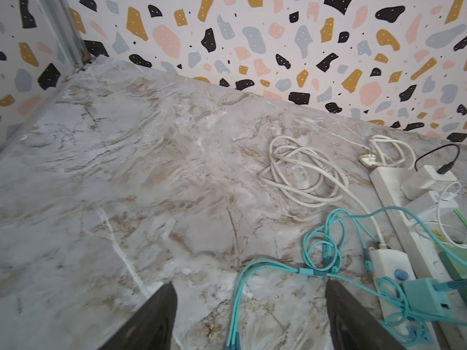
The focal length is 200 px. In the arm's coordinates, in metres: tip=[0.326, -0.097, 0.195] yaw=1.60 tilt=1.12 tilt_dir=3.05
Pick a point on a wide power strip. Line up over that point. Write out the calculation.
Wide power strip: pixel (462, 337)
Where the gripper would land: (215, 319)
Error right in the picture ≈ 0.321 m
Error up in the picture ≈ -0.017 m
Picture right, in the arm's axes = (cos(yaw), sin(yaw)) = (cos(1.60), sin(1.60)) = (-0.029, 1.000)
Picture up, in the arm's axes = (-sin(yaw), cos(yaw)) = (-1.000, -0.029)
Move = error right × picture right + error up × picture up = 0.321 × (-0.029, 1.000) + (-0.017) × (-1.000, -0.029) = (0.008, 0.321) m
New position = tip + move = (0.326, -0.097) + (0.008, 0.321) = (0.334, 0.224) m
Length of the move = √(0.008² + 0.321²) = 0.321 m
Lined up before the move (within 0.02 m)? 0.321 ≥ 0.02, so no
